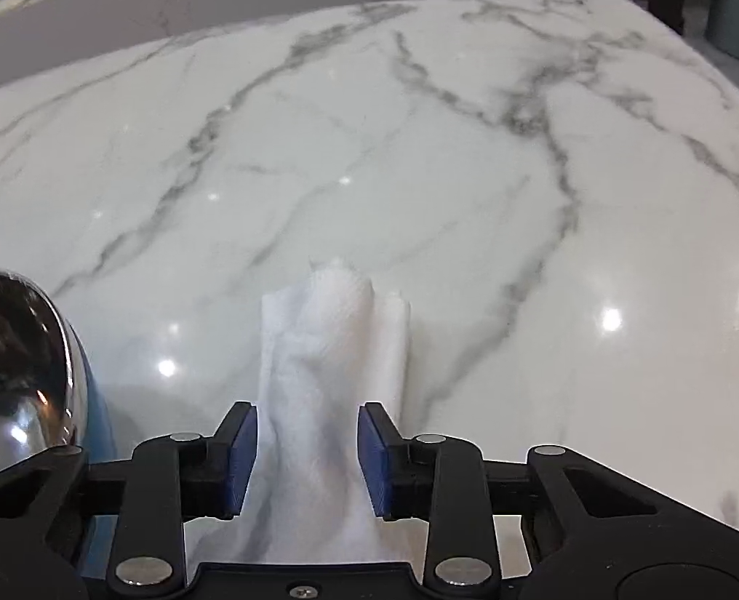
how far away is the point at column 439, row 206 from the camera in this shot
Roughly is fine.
260 millimeters

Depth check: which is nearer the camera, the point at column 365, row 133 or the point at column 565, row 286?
the point at column 565, row 286

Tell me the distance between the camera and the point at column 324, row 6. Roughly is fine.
1243 millimeters

